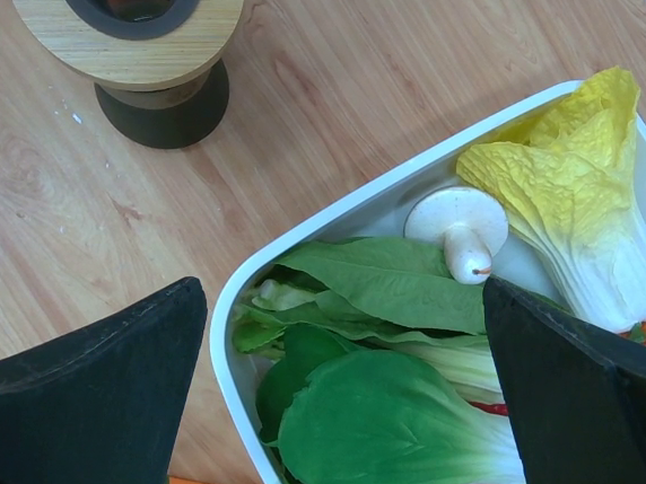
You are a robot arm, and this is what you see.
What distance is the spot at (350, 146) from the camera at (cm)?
38.5 cm or so.
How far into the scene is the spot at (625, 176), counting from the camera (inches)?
It's 12.4 in away.
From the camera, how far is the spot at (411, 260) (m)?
0.331 m from the camera.
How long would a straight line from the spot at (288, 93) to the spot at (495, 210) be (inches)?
Around 7.1 in.
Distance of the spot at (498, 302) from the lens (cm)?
It's 13.4 cm away.
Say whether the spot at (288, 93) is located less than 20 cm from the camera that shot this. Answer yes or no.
No
